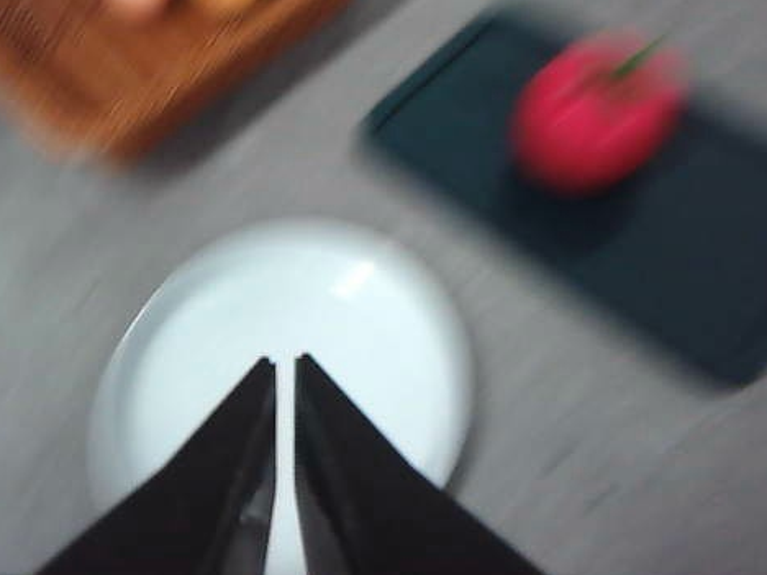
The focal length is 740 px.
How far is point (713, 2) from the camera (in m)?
0.528
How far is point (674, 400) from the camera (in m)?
0.368
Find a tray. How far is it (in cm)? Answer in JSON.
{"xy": [695, 238], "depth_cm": 41.4}
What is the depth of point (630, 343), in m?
0.388
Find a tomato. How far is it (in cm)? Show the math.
Location: (595, 113)
Edge pixels: (546, 64), (645, 162)
Span in pixels = sqrt((645 - 546)^2 + (162 - 64)^2) = 139 px
True span: about 7.6 cm
Depth = focal length * true span / span in pixels = 740 * 7.6 / 139 = 40.5 cm
